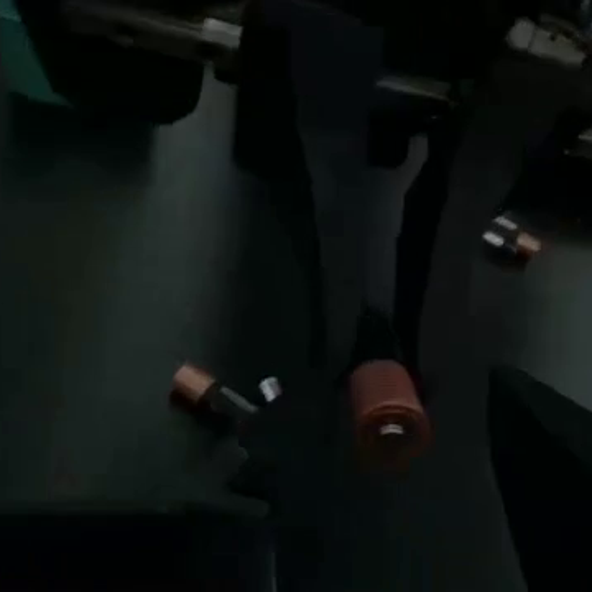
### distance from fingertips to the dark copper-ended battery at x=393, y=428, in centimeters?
1.5 cm.

